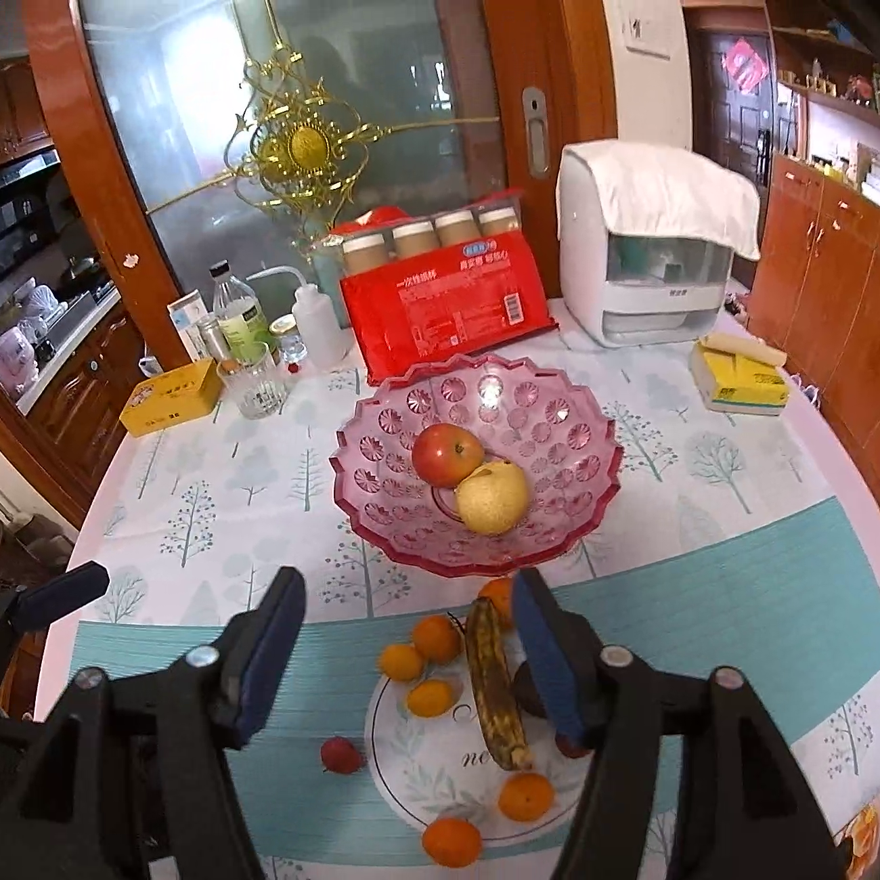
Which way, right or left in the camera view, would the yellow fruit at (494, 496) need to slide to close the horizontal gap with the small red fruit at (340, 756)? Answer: Left
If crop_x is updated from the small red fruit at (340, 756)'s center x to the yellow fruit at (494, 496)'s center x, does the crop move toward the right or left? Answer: Right
